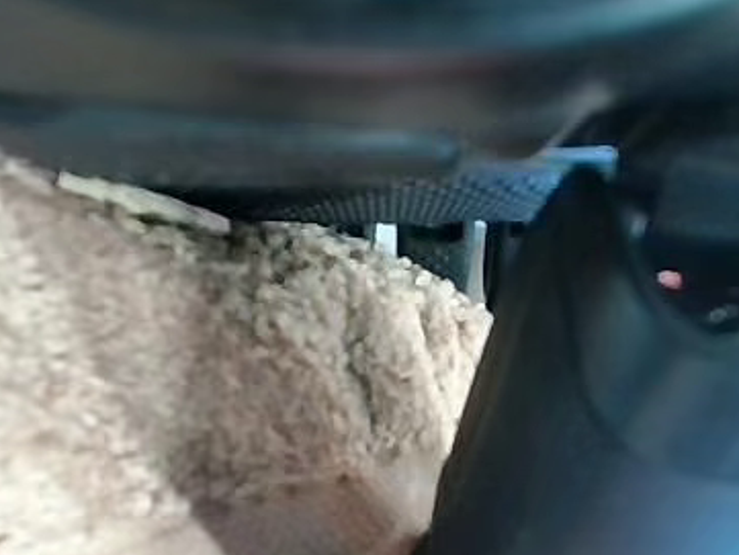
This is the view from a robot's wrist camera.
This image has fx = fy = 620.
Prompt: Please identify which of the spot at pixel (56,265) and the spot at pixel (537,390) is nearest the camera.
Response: That's the spot at pixel (537,390).

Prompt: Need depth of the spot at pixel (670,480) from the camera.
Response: It's 0.057 metres away.

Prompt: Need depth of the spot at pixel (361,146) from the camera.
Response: I'd estimate 0.066 metres.

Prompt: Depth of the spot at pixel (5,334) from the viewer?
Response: About 0.085 metres.

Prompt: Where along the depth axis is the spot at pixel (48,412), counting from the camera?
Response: I'd say 0.085 metres.

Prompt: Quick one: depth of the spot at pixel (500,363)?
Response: That's 0.071 metres.

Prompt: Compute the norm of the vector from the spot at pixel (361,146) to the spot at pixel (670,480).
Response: The distance is about 0.046 metres.

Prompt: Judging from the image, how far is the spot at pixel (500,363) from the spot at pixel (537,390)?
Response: About 0.007 metres apart.

